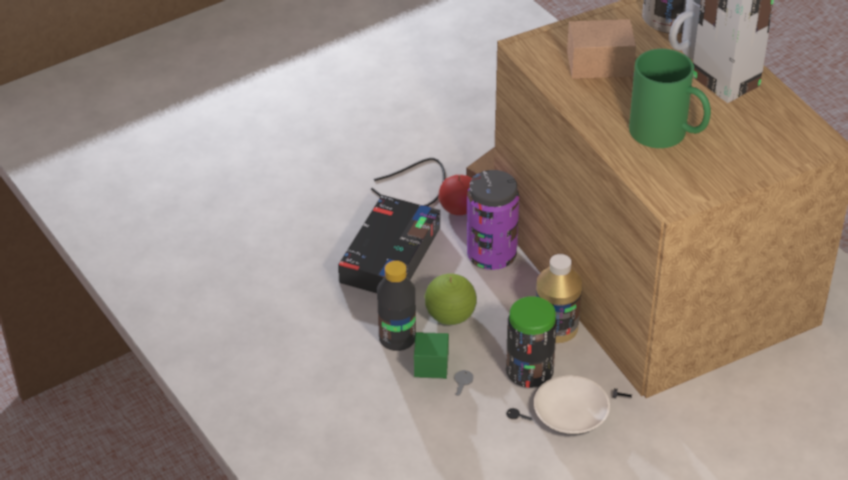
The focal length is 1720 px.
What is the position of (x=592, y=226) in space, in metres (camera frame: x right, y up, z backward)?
(0.236, 0.019, -2.413)

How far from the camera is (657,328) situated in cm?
235.4

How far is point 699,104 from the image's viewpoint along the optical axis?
2.396 meters

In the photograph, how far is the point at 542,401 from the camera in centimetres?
243.0

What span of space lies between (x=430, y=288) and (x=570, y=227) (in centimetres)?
22.5

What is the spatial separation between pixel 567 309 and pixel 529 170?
8.58 inches

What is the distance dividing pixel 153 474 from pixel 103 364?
319 millimetres

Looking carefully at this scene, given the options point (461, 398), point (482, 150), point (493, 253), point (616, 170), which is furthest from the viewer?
point (482, 150)

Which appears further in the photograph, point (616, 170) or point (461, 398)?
point (461, 398)

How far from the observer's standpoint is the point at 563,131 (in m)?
2.396

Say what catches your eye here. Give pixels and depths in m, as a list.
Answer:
- key [463,380]: 2.473 m
- bowl [571,404]: 2.437 m

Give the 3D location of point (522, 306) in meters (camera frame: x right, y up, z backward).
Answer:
(0.138, -0.093, -2.408)

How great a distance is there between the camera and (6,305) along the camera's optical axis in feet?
10.793

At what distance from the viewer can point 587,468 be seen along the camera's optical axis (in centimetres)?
235.8

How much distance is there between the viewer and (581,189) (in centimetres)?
240.5

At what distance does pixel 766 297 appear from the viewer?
2.434 metres

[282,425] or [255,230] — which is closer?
[282,425]

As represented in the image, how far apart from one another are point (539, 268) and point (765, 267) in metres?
0.385
